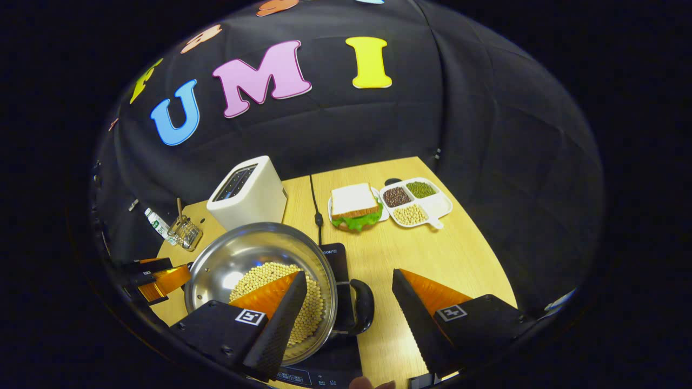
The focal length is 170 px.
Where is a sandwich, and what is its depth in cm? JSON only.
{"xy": [357, 207], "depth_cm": 36.1}
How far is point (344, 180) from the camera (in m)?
0.539
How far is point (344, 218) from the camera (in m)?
0.351
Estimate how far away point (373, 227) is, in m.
0.368
